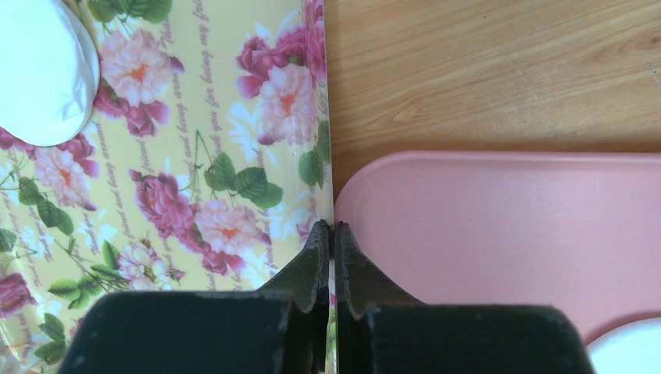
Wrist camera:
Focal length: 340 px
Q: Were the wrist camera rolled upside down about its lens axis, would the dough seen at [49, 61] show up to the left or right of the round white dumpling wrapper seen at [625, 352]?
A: right
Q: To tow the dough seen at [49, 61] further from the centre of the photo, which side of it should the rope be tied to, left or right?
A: left
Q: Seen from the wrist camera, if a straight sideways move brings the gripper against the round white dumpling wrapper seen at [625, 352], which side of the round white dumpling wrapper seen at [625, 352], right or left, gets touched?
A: left
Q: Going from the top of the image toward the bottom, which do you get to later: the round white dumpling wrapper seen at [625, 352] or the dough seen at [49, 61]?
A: the round white dumpling wrapper
